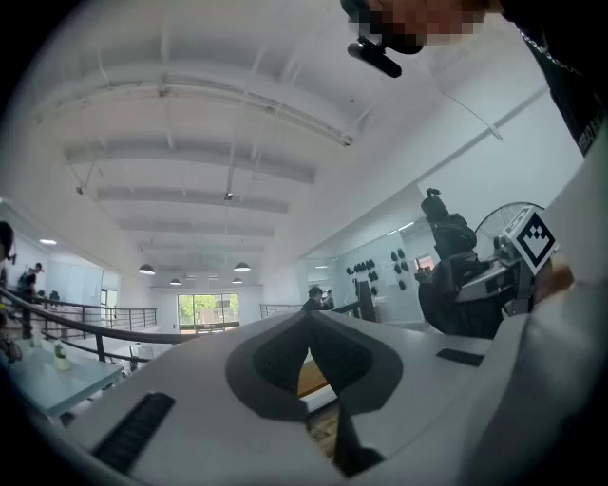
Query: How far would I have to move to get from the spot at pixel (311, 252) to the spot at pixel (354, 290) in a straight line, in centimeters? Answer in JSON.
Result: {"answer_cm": 210.4}
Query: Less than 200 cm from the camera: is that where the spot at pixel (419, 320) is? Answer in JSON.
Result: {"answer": false}
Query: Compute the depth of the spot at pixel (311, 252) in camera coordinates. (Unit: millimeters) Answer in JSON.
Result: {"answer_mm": 3265}
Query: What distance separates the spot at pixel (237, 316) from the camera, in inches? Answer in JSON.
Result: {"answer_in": 231.9}
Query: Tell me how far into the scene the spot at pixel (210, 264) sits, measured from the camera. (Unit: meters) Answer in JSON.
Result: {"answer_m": 5.897}
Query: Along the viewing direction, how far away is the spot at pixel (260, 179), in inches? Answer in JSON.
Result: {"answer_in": 104.4}
